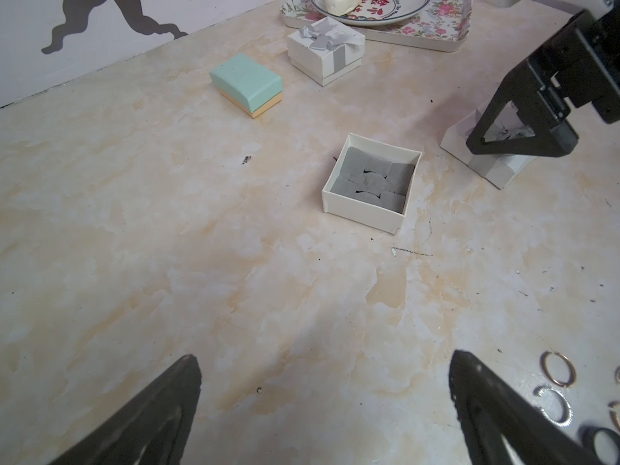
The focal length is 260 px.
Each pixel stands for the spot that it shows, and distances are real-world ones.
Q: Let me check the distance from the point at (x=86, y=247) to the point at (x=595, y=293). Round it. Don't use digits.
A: Forty-four centimetres.
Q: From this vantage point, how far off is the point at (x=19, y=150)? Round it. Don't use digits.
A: Thirty-two centimetres.
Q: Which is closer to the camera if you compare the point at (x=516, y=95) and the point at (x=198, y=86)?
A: The point at (x=516, y=95).
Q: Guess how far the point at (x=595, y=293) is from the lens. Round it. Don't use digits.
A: Twenty centimetres.
